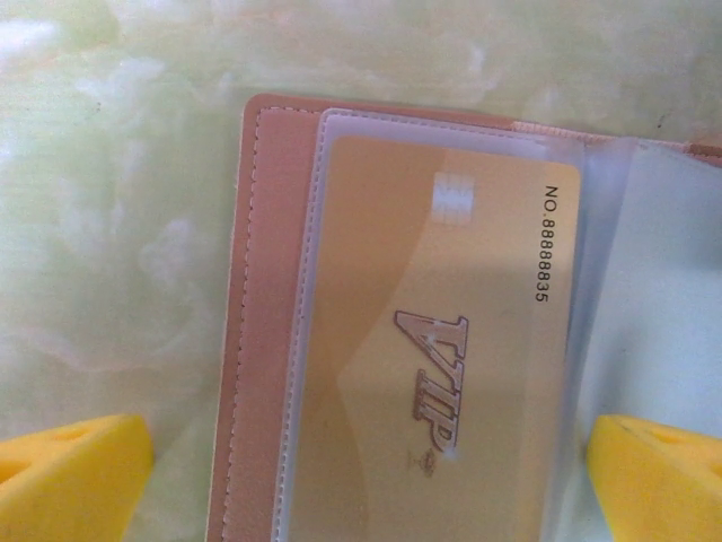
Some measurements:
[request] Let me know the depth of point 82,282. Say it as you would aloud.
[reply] Ninety-six millimetres
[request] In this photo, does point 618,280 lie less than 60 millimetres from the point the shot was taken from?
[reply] No
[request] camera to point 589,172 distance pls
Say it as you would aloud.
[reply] One hundred one millimetres
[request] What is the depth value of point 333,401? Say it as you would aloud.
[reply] Ninety-four millimetres
